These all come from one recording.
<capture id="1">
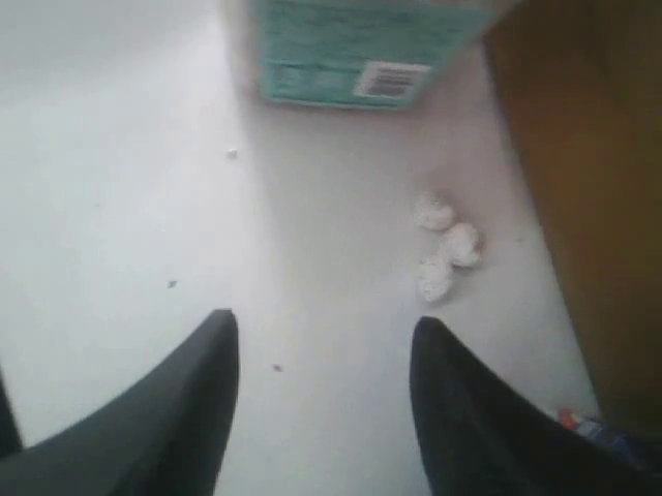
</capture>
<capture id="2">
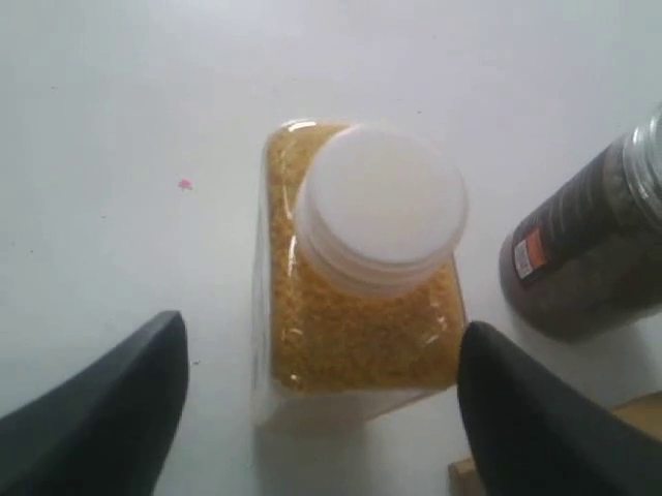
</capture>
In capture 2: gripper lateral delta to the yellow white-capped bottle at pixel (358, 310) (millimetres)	8 right
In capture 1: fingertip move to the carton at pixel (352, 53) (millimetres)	9 right, 66 up and 75 forward
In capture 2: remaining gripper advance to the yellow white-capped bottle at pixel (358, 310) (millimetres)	9
